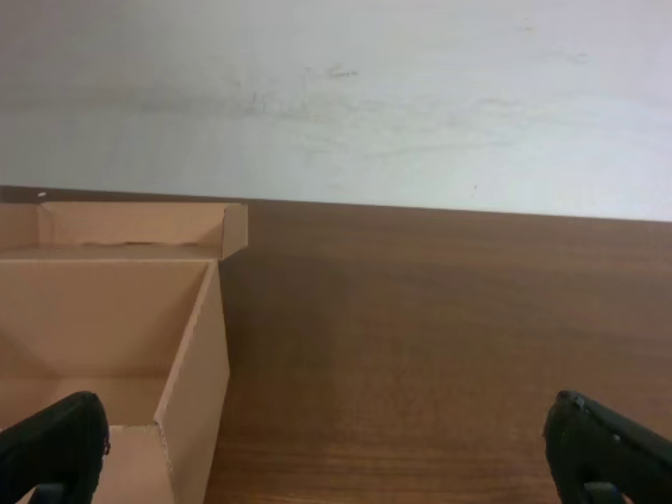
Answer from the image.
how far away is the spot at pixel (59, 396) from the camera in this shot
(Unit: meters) Roughly 0.320 meters.
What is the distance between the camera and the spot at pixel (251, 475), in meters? Depth: 0.271 meters.
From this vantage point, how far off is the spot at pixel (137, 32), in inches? Roughly 21.8 inches from the viewpoint.
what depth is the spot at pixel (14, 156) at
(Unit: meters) The camera is 0.647 meters from the spot at pixel (14, 156).
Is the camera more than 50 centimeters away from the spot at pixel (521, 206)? Yes.
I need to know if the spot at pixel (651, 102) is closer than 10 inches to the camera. No.
